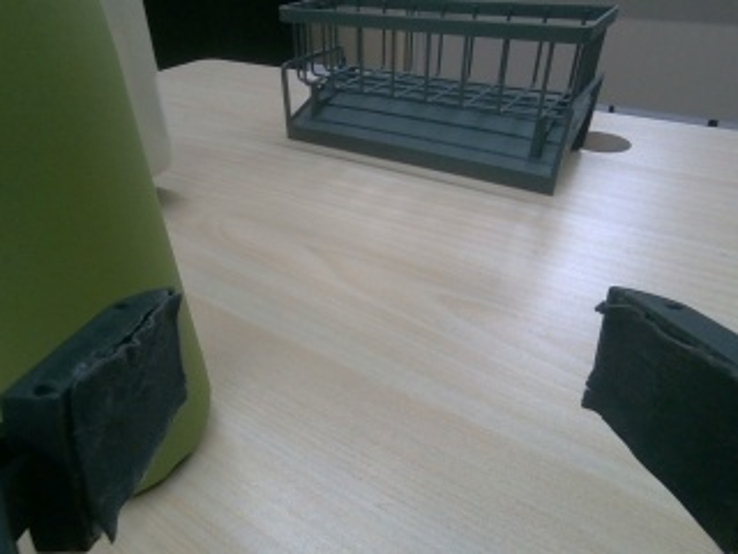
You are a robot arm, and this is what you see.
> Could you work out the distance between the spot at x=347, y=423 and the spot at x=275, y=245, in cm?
Roughly 13.5 centimetres.
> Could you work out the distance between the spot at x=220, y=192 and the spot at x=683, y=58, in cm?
Roughly 147.8 centimetres.
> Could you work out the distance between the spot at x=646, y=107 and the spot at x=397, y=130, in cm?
Roughly 137.7 centimetres.
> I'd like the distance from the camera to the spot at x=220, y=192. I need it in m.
Roughly 0.350 metres.
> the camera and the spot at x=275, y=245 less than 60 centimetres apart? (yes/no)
Yes.
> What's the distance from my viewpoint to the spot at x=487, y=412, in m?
0.196 metres or so.
